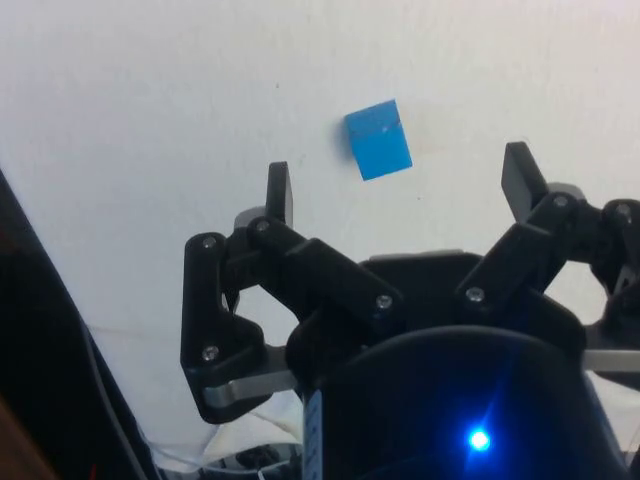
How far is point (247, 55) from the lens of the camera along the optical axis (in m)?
0.55

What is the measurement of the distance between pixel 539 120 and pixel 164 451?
747 mm

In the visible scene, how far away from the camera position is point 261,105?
58.6 cm

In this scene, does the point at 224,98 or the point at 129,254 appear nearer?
the point at 224,98

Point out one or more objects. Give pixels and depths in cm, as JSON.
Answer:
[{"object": "blue cube", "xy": [378, 139], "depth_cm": 55.9}]

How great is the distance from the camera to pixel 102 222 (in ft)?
2.21

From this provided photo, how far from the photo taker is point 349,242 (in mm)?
708

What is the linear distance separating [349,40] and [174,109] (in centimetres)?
17.8

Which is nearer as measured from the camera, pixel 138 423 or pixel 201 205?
pixel 201 205

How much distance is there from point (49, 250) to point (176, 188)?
0.573 feet

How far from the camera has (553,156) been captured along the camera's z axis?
64.1 centimetres

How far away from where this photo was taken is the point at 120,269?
0.72 meters

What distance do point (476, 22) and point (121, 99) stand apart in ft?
1.09

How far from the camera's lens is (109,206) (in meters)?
0.66

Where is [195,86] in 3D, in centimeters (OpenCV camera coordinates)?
(-11.8, -15.4, 57.1)

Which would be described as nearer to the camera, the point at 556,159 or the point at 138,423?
the point at 556,159

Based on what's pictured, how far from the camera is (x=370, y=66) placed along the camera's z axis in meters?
0.56

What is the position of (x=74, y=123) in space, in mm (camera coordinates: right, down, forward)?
(-238, -123, 591)
